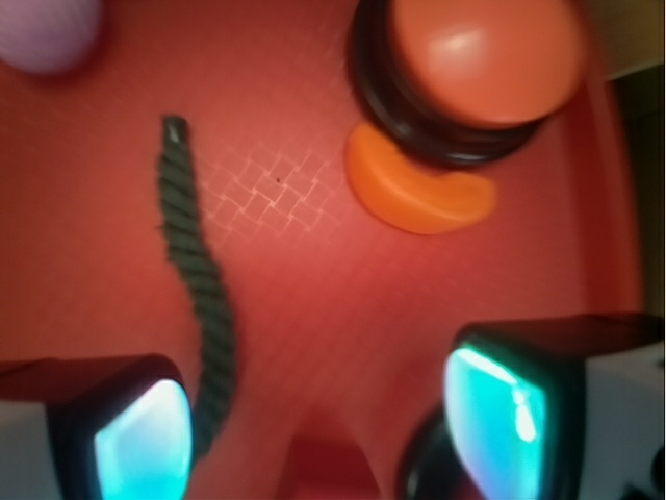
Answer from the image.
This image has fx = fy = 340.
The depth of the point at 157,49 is 4.7 inches.
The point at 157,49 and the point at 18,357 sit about 4.9 inches from each other.
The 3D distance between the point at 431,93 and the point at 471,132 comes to 0.8 inches.
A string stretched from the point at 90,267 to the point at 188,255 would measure 1.4 inches.
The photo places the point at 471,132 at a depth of 4.5 inches.
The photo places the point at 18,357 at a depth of 4.6 inches.
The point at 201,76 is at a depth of 4.8 inches.
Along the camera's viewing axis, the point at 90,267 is 4.7 inches out.
